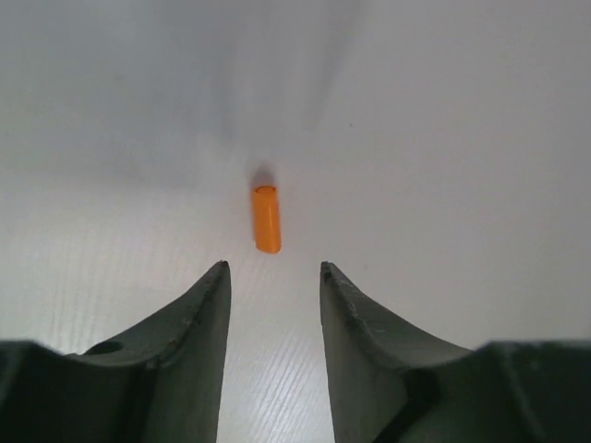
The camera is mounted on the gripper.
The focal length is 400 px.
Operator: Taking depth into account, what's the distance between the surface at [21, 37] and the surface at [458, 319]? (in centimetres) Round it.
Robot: 30 centimetres.
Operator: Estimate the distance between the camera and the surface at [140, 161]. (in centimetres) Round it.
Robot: 16 centimetres.
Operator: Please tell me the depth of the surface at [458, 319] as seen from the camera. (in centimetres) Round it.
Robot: 29 centimetres.
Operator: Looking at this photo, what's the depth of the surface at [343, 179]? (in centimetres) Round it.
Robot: 20 centimetres.
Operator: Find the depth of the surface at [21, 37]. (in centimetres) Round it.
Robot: 13 centimetres.
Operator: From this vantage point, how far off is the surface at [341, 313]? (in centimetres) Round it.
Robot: 10 centimetres.
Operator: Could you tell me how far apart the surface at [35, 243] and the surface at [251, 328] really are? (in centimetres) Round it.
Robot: 11 centimetres.
